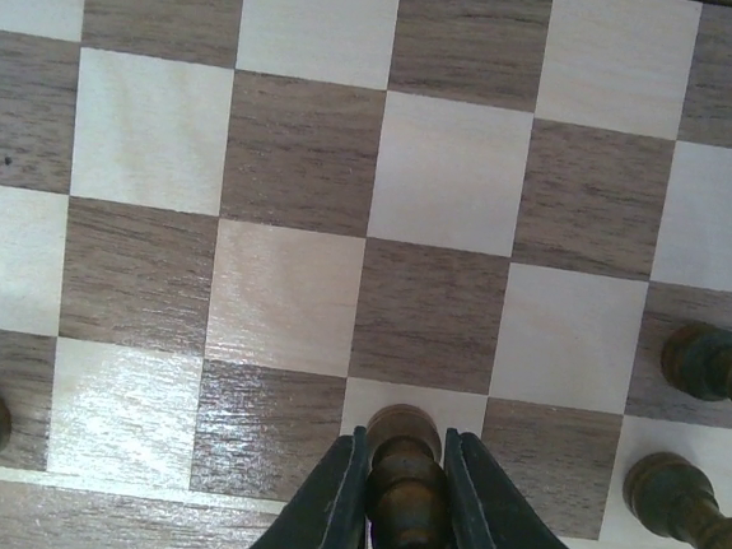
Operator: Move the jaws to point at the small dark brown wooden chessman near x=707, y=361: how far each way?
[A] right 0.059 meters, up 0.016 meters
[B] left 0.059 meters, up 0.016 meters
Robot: A
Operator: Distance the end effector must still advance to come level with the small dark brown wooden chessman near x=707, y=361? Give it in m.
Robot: 0.011 meters
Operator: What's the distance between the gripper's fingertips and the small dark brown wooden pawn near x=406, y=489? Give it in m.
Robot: 0.019 meters
